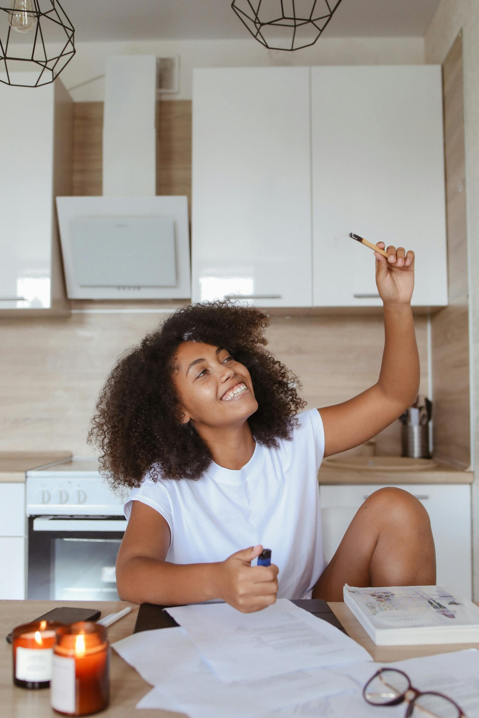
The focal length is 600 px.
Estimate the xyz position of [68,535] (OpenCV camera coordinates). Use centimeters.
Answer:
(-61, 64, 215)

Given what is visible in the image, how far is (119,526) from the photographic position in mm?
2152

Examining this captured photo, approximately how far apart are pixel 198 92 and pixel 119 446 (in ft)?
5.50

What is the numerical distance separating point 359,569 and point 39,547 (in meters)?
1.37

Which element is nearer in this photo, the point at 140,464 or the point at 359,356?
the point at 140,464

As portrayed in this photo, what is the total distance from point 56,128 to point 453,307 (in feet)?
5.84

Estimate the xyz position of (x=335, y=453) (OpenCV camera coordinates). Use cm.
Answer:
(24, 23, 148)

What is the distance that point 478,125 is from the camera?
202 centimetres

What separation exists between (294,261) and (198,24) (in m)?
1.20

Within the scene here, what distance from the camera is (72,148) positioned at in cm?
277

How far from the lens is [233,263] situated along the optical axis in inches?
93.9

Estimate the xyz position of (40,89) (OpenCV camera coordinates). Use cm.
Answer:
(-82, -111, 246)

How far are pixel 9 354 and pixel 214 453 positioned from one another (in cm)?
175

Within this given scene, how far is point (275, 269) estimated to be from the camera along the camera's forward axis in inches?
93.5

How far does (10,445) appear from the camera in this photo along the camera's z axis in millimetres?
2754

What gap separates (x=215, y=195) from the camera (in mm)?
2404

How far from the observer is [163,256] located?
246 centimetres

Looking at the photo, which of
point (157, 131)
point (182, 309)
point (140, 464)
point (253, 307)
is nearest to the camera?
point (140, 464)

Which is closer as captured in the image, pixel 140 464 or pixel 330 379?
pixel 140 464

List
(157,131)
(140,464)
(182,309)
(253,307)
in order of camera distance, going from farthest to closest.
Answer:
1. (157,131)
2. (253,307)
3. (182,309)
4. (140,464)

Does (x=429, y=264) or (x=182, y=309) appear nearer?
(x=182, y=309)

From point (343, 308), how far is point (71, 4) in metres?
1.70

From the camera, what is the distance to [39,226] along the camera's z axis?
2.44 meters
